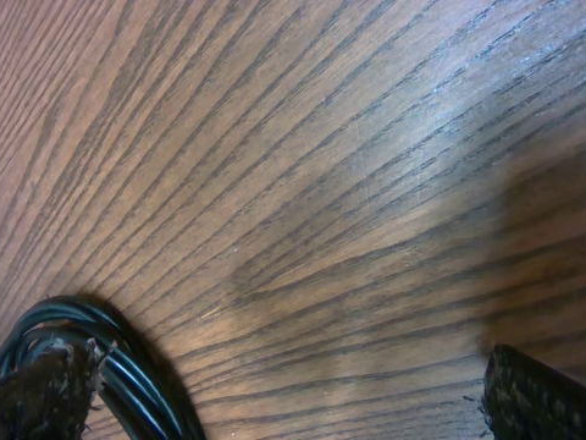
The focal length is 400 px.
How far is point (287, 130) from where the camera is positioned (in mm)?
124

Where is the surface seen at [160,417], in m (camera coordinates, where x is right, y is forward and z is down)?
(-0.054, 0.161, 0.080)

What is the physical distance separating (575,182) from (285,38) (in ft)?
0.283

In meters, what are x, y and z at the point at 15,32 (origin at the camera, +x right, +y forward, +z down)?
(-0.133, 0.188, -0.090)

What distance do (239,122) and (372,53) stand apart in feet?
0.160

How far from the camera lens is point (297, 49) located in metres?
0.117

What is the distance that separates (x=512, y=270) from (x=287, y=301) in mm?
69

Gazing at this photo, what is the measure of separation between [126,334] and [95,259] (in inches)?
1.52

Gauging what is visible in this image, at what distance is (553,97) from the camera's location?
8.8 cm

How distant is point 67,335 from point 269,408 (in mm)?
98

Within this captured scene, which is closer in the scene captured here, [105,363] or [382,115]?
[382,115]

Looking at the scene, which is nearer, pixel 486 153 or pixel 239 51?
pixel 486 153

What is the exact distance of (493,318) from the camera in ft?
0.338

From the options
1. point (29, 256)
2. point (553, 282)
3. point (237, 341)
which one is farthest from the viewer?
point (29, 256)

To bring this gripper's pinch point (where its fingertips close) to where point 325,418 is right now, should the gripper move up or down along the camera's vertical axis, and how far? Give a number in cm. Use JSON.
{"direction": "down", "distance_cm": 3.4}

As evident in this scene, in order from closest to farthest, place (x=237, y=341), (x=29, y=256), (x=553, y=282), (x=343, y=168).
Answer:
(x=553, y=282) → (x=343, y=168) → (x=237, y=341) → (x=29, y=256)

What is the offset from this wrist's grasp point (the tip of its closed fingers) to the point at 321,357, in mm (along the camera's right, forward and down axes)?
(9, 38, 12)

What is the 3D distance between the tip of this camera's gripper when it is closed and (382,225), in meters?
0.046

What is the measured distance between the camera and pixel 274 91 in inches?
4.87

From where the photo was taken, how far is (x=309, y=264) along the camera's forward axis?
129 mm

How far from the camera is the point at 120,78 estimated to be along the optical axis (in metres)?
0.157

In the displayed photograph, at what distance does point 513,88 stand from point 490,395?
73 mm

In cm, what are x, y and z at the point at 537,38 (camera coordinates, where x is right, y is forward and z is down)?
(5.5, 8.8, -4.1)

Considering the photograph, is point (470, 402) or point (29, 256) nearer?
point (470, 402)

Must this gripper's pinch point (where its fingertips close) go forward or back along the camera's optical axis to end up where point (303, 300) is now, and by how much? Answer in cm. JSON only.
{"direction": "forward", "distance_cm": 3.7}

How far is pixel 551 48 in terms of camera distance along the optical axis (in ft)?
0.285

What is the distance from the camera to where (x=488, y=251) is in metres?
0.101
